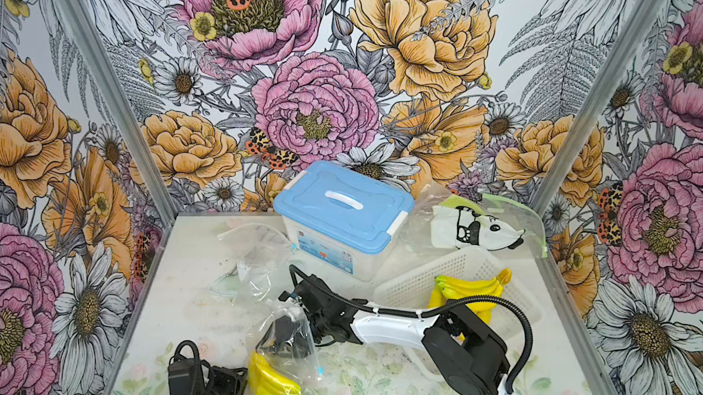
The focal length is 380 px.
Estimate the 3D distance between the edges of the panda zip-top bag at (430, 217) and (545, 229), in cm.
32.3
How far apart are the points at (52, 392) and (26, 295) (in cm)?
20.9
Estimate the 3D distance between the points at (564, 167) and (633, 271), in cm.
37.1
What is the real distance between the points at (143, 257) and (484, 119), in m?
1.042
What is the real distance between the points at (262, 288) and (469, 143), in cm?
70.8
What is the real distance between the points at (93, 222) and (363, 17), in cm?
77.2
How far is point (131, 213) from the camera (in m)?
1.061
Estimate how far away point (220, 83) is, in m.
0.954
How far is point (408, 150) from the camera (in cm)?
111.7
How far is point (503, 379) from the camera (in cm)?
58.8
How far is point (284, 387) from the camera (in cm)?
77.5
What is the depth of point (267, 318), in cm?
82.6
